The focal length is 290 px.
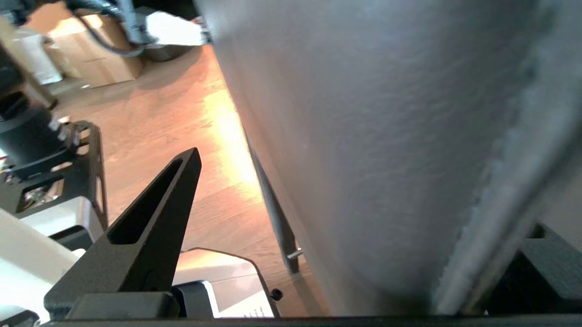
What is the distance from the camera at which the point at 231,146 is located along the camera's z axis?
1.164 meters

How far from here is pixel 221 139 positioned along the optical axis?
1.202m

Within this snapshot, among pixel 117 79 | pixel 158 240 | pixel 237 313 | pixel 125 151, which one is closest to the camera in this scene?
pixel 158 240

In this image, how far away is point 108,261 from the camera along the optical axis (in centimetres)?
7.1

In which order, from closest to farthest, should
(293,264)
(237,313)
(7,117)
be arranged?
(7,117) < (237,313) < (293,264)

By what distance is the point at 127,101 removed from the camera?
5.148ft

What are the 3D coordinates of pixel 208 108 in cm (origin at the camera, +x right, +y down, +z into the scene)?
(-39.9, -26.4, 137.3)

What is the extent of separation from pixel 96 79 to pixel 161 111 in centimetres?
62.8

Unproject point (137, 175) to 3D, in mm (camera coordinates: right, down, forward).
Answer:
(-623, 41, 1166)

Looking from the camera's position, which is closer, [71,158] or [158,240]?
[158,240]

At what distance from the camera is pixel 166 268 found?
0.283 ft

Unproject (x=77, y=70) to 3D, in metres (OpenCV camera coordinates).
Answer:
(-1.244, -0.546, 1.665)

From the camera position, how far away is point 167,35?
0.260m

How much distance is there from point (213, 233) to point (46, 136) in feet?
1.800

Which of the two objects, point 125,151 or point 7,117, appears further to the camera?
point 125,151

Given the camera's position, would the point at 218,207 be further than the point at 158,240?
Yes

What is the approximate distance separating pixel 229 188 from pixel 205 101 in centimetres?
59.0

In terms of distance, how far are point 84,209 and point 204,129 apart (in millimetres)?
909

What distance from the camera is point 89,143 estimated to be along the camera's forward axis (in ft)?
1.649

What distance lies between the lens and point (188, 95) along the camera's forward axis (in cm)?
149.1

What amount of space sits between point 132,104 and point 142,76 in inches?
11.22

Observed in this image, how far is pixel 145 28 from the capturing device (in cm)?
26.3
